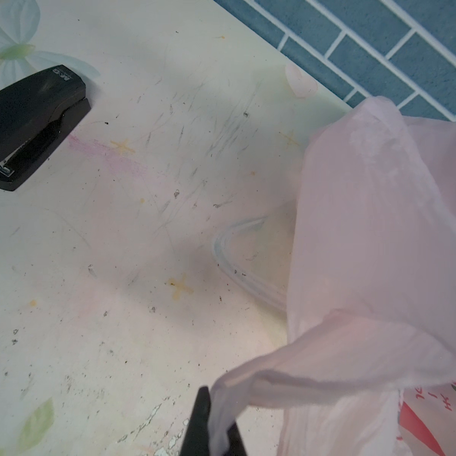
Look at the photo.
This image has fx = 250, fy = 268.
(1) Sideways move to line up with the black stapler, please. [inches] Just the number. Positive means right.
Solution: -5.2
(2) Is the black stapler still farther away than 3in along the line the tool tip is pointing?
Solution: yes
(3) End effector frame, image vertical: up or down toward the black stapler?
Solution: up
